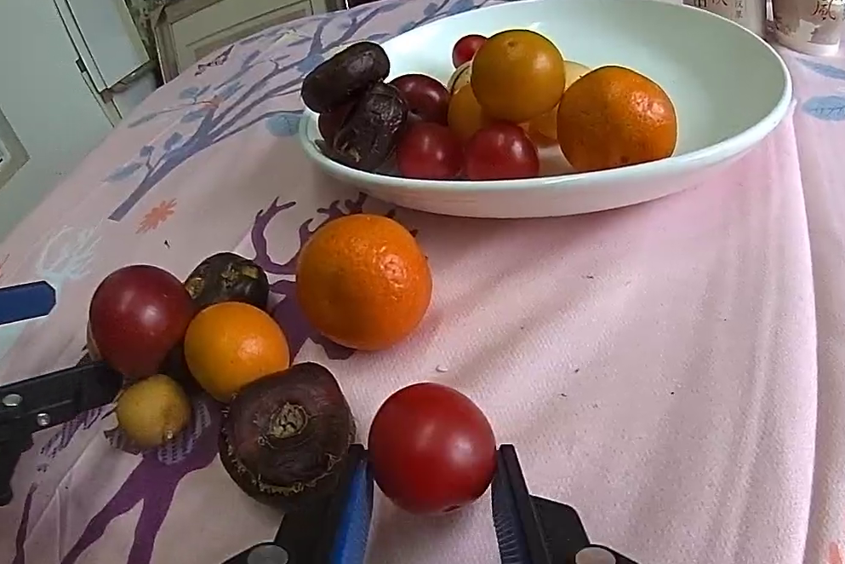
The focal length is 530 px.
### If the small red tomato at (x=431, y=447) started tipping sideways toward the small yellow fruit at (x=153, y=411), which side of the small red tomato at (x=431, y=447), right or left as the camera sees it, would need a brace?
Left.

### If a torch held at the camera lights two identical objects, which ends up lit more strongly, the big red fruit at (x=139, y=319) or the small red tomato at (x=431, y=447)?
The small red tomato.

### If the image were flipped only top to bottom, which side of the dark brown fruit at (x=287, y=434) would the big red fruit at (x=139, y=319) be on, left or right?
Left.

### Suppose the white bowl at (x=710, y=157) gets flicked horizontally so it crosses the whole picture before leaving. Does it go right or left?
Left.

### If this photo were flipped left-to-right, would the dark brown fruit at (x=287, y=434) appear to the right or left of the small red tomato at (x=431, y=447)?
Right.

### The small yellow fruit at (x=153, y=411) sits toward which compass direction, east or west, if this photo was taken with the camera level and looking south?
East.

